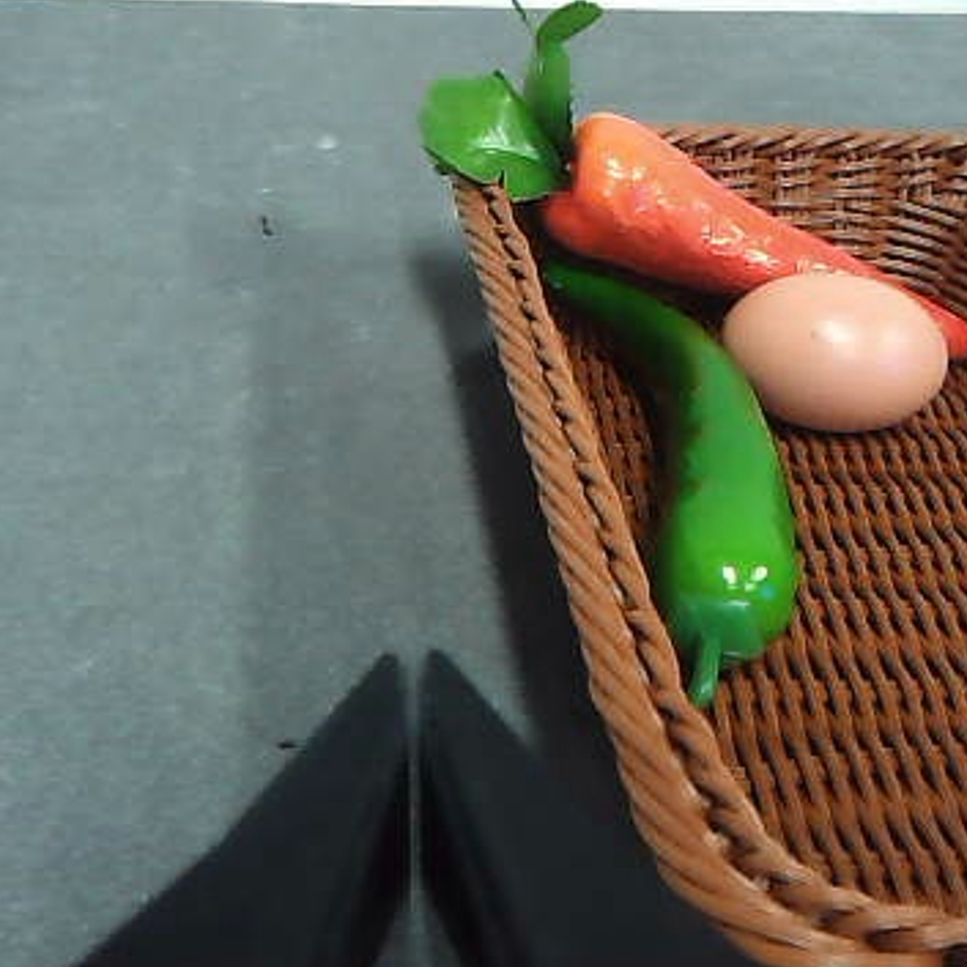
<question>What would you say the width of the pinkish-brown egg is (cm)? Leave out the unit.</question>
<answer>5.8</answer>
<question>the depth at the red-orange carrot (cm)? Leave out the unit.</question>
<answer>35.6</answer>
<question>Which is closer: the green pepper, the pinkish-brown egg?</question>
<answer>green pepper</answer>
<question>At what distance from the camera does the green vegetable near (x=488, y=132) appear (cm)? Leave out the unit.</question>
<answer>35.5</answer>
